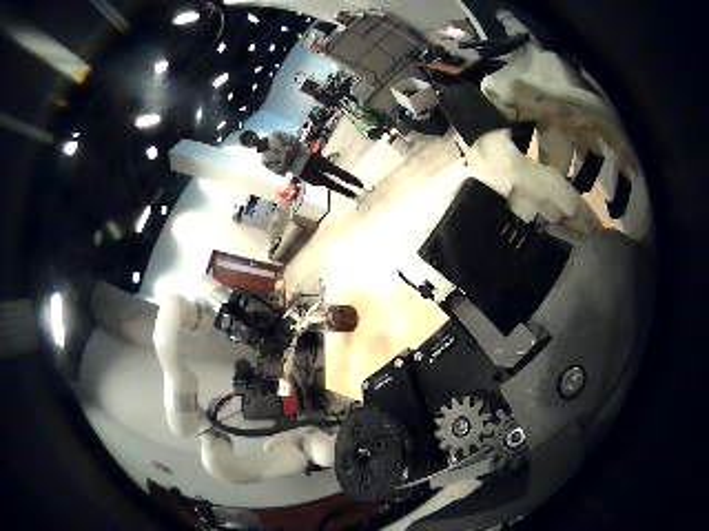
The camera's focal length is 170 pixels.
Q: Is the spot at (371, 195) in excess of 4 m from the lens? Answer in JSON.
A: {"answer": false}
Q: Which is the more distant of the spot at (238, 259) and the spot at (402, 171)? Answer in JSON.
A: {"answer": "spot at (238, 259)"}
Q: What's the camera depth reading for the spot at (410, 127), in metres? Answer in JSON.
A: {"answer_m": 1.51}
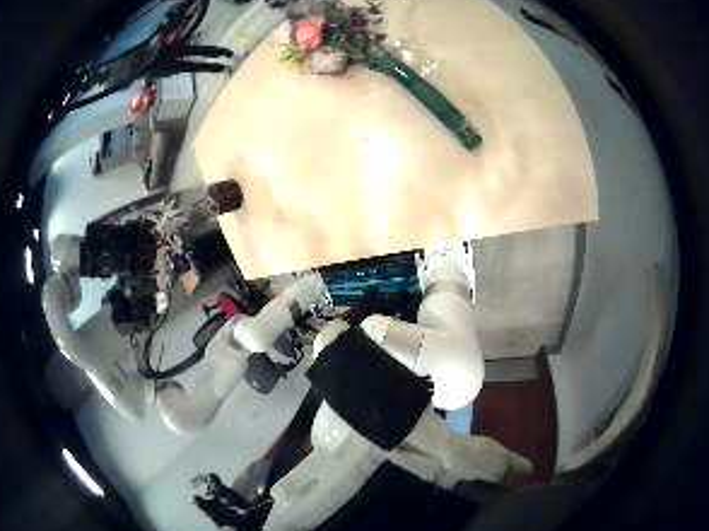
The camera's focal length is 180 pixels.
Q: Is the spot at (319, 112) in excess of 0.2 m from the lens? Answer in JSON.
A: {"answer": true}
Q: Which is the more distant of the spot at (435, 201) and the spot at (382, 307)? Answer in JSON.
A: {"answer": "spot at (382, 307)"}
Q: What's the camera depth reading for the spot at (321, 155), in metres? Answer in JSON.
A: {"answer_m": 0.39}
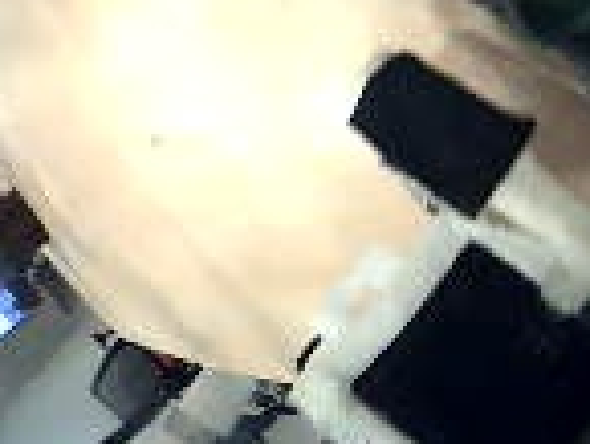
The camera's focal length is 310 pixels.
Q: Is the spot at (75, 222) in excess of 0.7 m from the lens? Answer in JSON.
A: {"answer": false}
Q: Which is the more distant of the spot at (148, 234) and the spot at (91, 99)? Answer in JSON.
A: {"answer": "spot at (148, 234)"}
Q: What's the camera depth reading for the spot at (372, 246), in metres? Answer in JSON.
A: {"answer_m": 0.13}
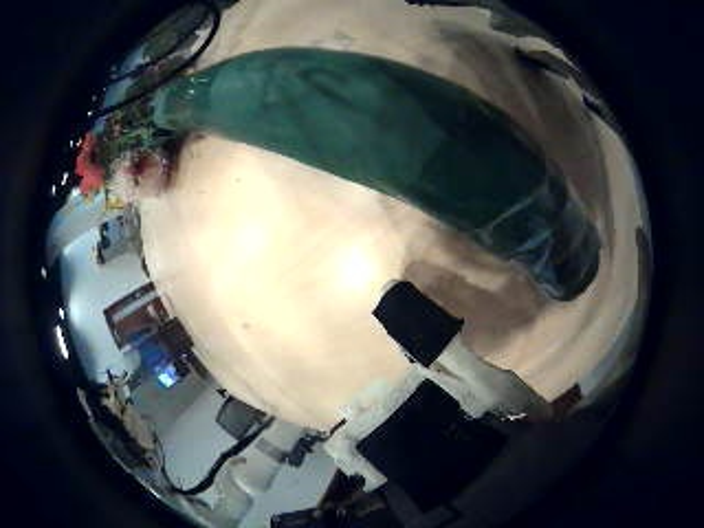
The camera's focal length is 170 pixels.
Q: Is the spot at (326, 355) in excess of 0.05 m from the lens? Answer in JSON.
A: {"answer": true}
Q: Which is the more distant of the spot at (436, 271) and the spot at (366, 335)? Answer in JSON.
A: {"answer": "spot at (366, 335)"}
Q: What's the camera depth reading for the spot at (247, 234), in metres? Answer in JSON.
A: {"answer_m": 0.09}
